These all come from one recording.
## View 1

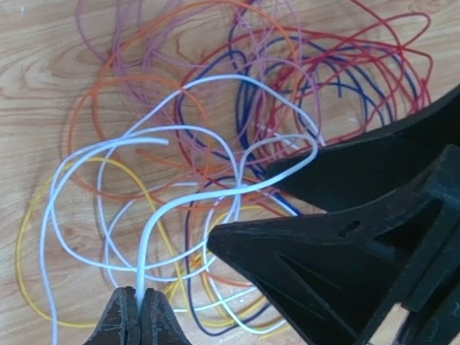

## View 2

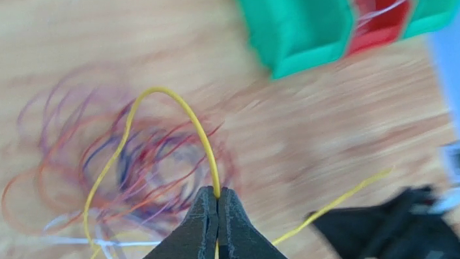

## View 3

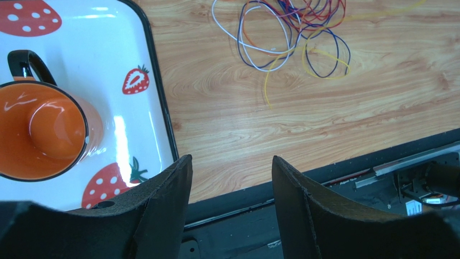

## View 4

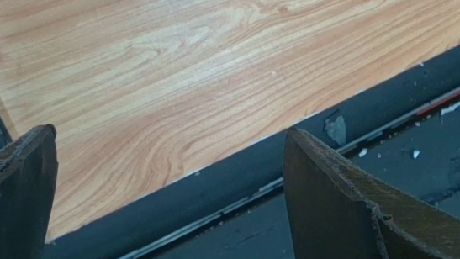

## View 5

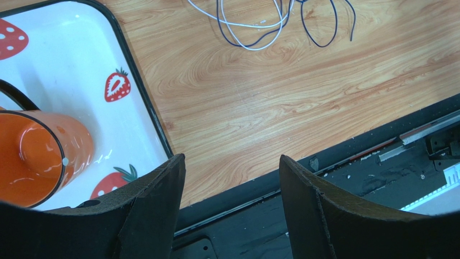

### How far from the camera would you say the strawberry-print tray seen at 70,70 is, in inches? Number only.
10.9

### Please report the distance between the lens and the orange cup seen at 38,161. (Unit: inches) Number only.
10.7

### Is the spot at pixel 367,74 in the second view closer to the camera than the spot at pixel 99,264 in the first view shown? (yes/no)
no

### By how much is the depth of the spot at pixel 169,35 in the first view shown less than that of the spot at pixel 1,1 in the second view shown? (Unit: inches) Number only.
3.1

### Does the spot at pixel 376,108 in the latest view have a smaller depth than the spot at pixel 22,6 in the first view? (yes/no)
no

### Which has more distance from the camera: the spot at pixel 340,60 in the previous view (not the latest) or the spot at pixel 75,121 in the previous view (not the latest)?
spot at pixel 340,60 in the previous view (not the latest)

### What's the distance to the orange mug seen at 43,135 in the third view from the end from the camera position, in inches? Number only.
10.7

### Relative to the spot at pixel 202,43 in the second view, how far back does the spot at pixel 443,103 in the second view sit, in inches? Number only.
7.3

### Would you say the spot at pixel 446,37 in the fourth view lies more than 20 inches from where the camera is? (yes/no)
no

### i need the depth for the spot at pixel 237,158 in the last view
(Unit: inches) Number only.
13.4

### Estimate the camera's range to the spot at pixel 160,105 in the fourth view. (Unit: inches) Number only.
13.3

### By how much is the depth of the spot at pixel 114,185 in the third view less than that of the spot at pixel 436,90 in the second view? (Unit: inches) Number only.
16.3

